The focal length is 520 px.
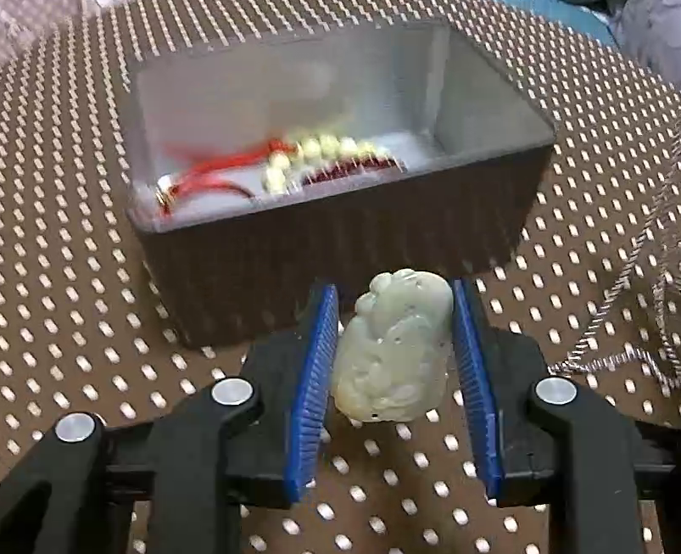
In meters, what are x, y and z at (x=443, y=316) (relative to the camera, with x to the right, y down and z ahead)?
(0.023, 0.009, 0.119)

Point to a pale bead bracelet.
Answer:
(320,154)

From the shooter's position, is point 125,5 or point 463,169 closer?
point 463,169

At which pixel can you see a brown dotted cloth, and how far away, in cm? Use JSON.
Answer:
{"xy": [10, 318], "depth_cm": 18.5}

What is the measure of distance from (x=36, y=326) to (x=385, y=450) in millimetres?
139

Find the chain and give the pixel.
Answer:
(629, 284)

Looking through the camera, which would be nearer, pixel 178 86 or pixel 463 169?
pixel 463 169

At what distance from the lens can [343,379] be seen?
0.122 m

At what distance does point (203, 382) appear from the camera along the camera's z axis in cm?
17.7

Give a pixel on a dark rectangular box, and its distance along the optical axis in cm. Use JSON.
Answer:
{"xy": [358, 233], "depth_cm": 16.2}

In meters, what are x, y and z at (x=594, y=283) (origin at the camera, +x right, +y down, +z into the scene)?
(0.107, 0.006, 0.206)

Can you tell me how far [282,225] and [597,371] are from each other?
12.8 cm

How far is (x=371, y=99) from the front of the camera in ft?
0.774

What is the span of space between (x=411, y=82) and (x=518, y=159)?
0.093 m

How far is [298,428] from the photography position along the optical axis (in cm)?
8.1

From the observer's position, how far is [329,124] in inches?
9.43

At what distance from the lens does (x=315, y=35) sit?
200mm

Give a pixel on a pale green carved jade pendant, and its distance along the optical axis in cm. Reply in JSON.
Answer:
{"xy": [392, 360], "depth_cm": 11.9}

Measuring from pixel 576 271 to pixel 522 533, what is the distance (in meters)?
0.115

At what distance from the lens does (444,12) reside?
0.355 meters

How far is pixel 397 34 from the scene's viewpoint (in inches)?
8.30

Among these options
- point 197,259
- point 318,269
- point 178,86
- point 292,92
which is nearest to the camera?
point 197,259
